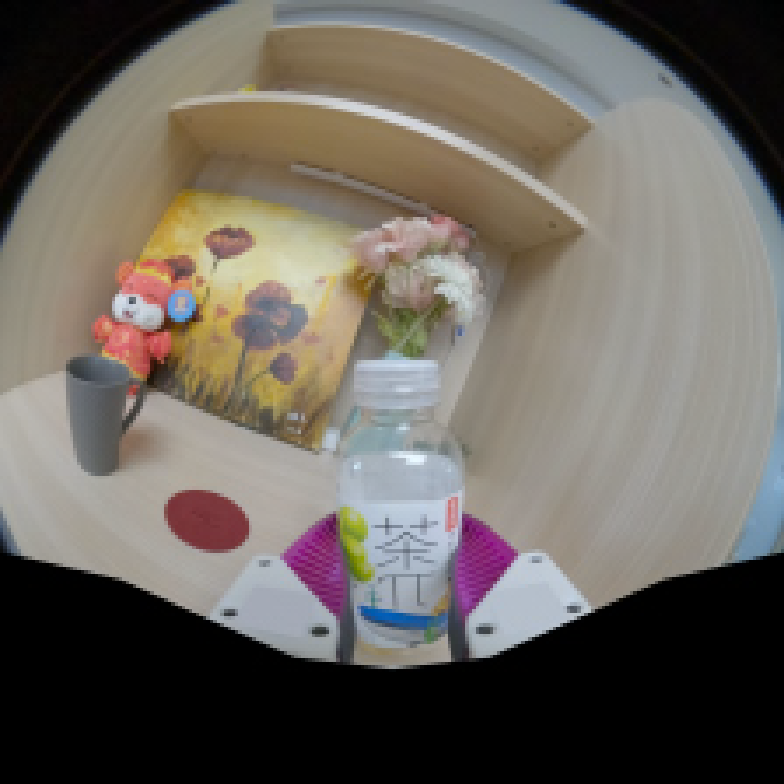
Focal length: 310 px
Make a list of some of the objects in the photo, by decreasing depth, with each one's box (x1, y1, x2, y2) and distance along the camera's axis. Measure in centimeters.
1. yellow flower painting: [140, 189, 368, 452], 47.5 cm
2. pink flower bouquet: [350, 217, 486, 357], 39.8 cm
3. dark red round coaster: [164, 490, 248, 553], 23.0 cm

